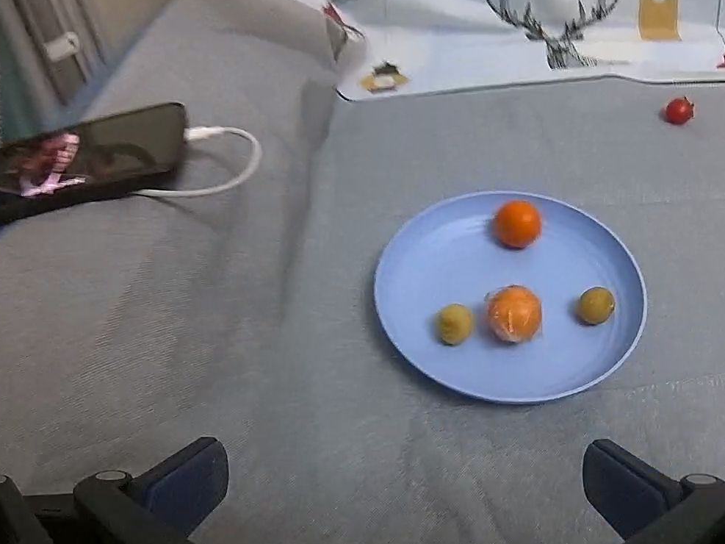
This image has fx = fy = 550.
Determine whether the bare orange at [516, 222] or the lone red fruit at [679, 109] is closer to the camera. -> bare orange
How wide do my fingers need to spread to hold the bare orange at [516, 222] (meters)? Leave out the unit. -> 0.039
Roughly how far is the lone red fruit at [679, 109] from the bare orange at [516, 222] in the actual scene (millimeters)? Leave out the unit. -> 285
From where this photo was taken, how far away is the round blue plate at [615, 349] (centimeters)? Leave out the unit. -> 35.9
